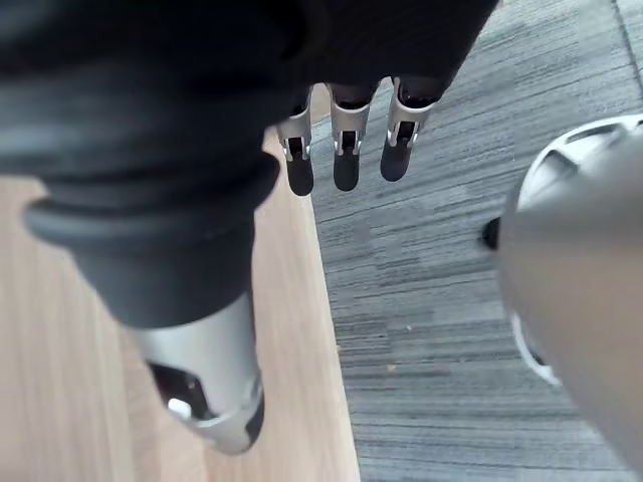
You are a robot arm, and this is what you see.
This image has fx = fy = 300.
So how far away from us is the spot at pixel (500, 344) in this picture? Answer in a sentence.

Measured from the camera, the spot at pixel (500, 344) is 51.5 centimetres away.

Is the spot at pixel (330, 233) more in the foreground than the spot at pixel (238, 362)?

No.

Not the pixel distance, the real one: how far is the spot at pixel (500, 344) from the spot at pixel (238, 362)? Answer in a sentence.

The estimated distance from the spot at pixel (238, 362) to the spot at pixel (500, 344) is 56.8 centimetres.

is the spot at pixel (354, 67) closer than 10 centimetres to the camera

Yes.

